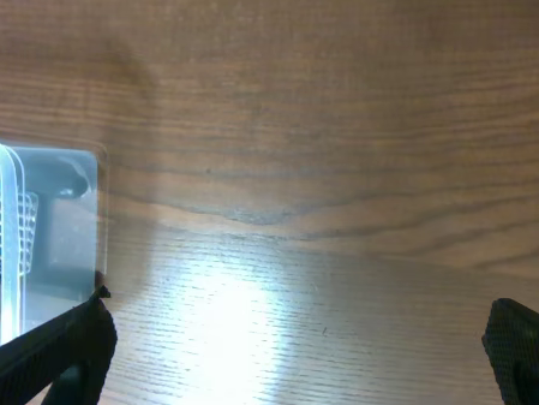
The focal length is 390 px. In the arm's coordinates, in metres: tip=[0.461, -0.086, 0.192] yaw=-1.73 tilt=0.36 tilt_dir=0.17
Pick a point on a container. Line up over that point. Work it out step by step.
Container: pixel (7, 263)
Spot straight below the gripper: (330, 209)
Error right in the image ≈ -0.185 m
Error up in the image ≈ -0.022 m
Image right, in the arm's axes = (cos(yaw), sin(yaw)) = (cos(-1.73), sin(-1.73)) = (-0.159, -0.987)
Image up, in the arm's axes = (-sin(yaw), cos(yaw)) = (0.987, -0.159)
Move = error right × image right + error up × image up = -0.185 × (-0.159, -0.987) + (-0.022) × (0.987, -0.159) = (0.008, 0.186) m
New position = tip + move = (0.461, -0.086) + (0.008, 0.186) = (0.469, 0.100) m
Distance to move = √(0.008² + 0.186²) = 0.186 m
Lined up already (within 0.02 m)? 0.186 ≥ 0.02, so no
